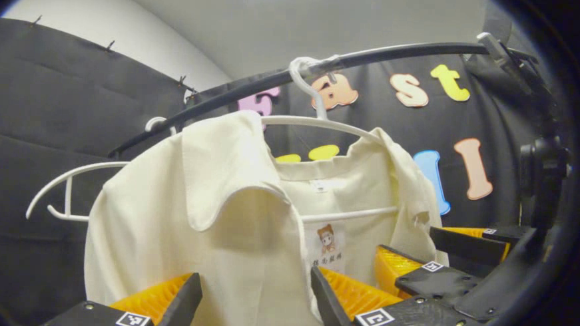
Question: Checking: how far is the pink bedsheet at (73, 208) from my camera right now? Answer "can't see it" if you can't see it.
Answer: can't see it

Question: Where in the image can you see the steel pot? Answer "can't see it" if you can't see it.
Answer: can't see it

Question: Find the black rail and give the pixel. Answer "can't see it" if you can't see it.
Answer: (393, 54)

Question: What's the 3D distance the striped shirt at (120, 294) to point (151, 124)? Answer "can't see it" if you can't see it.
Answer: can't see it

Question: Give a pixel on the cream shirt, and its distance along the optical axis in cm. Answer "can't see it" if you can't see it.
Answer: (227, 223), 12.3 cm

